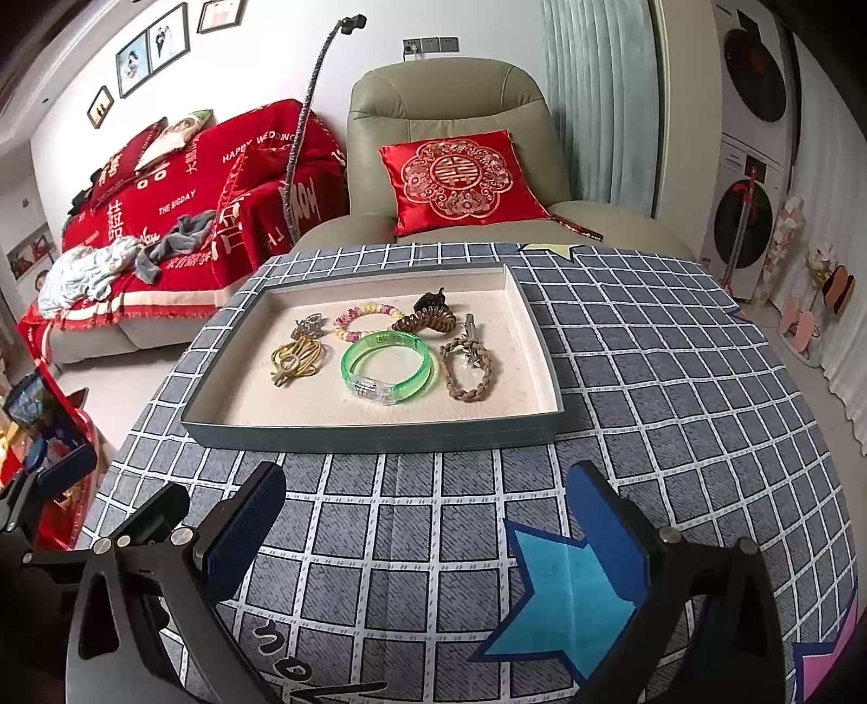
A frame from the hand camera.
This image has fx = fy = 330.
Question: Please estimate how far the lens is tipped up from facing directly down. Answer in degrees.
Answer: 50

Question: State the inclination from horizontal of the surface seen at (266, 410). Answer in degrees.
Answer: 1

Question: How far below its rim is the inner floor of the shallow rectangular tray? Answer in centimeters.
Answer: 3.0

